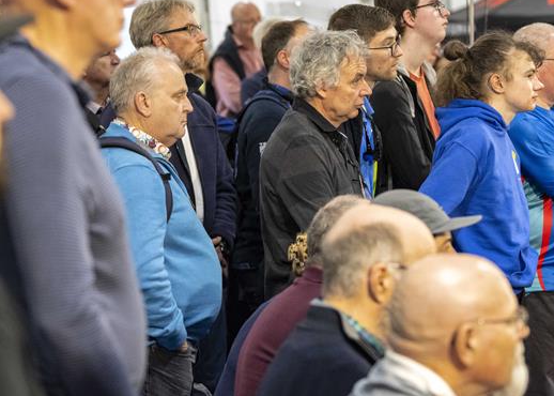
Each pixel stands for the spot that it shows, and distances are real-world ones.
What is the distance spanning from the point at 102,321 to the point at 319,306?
3.19 ft

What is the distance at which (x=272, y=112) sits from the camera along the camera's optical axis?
19.4 ft

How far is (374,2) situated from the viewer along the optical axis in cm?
616

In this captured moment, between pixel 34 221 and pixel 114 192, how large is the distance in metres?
0.22

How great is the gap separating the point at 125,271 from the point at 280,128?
2.61 m

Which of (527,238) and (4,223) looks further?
(527,238)

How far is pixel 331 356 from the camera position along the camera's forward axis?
315 cm

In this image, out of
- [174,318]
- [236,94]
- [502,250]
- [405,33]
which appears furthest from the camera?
[236,94]

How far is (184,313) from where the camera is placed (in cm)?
453

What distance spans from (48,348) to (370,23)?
345cm

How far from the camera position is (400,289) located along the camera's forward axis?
2.74 m

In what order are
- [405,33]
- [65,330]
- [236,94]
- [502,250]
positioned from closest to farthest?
[65,330] < [502,250] < [405,33] < [236,94]

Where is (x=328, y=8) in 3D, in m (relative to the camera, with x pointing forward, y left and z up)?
(11.32, -0.41, 1.51)

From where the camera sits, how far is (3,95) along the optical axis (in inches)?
94.6

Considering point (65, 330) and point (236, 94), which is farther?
point (236, 94)

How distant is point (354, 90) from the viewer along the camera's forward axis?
5.12 m

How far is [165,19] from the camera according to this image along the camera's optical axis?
572 centimetres

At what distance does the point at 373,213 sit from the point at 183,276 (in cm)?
137

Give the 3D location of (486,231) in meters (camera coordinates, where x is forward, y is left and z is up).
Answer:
(5.08, -0.74, -0.12)

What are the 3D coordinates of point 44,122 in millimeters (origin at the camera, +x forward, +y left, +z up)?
(2402, 394, 128)

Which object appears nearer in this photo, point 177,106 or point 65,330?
point 65,330

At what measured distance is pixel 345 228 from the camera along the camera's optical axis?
129 inches

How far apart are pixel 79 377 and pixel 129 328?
0.68 feet
